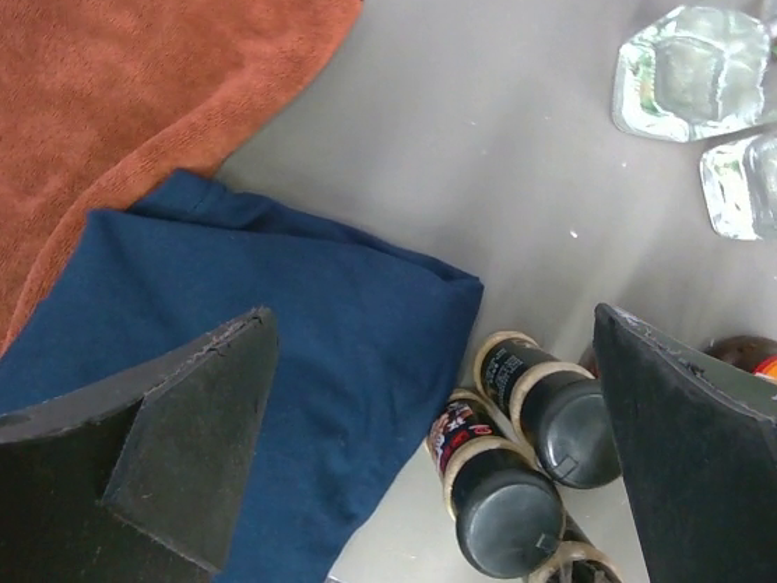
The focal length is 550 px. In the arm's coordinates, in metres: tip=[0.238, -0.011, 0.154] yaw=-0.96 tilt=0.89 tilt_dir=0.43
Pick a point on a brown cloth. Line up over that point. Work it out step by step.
Brown cloth: at (144, 38)
Going straight down, the gripper lands at: (385, 288)
Error right in the picture: about -0.111 m
Error up in the picture: about 0.118 m
Picture right, in the arm's axes = (cos(yaw), sin(yaw)) = (cos(-0.96), sin(-0.96)) = (0.574, -0.819)
Picture up, in the arm's axes = (-sin(yaw), cos(yaw)) = (0.819, 0.574)
Move = error right * picture right + error up * picture up = -0.111 * (0.574, -0.819) + 0.118 * (0.819, 0.574) = (0.033, 0.159) m
Goal = tip + move = (0.238, -0.011) + (0.033, 0.159) = (0.271, 0.148) m
Distance to move = sqrt(0.033^2 + 0.159^2) = 0.162 m
Lined up to begin with (within 0.02 m)? 0.162 >= 0.02, so no
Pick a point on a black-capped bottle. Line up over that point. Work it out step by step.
Black-capped bottle: at (551, 400)
Going straight down, the gripper lands at: (385, 288)
Error right in the picture: about 0.051 m
Error up in the picture: about -0.037 m
Picture right, in the arm's axes = (cos(yaw), sin(yaw)) = (cos(-0.96), sin(-0.96)) = (0.574, -0.819)
Picture up, in the arm's axes = (-sin(yaw), cos(yaw)) = (0.819, 0.574)
Move = error right * picture right + error up * picture up = 0.051 * (0.574, -0.819) + (-0.037) * (0.819, 0.574) = (-0.001, -0.063) m
Goal = tip + move = (0.238, -0.011) + (-0.001, -0.063) = (0.237, -0.074) m
Distance to move = sqrt((-0.001)^2 + (-0.063)^2) = 0.063 m
Lined up to begin with (within 0.02 m)? 0.063 >= 0.02, so no
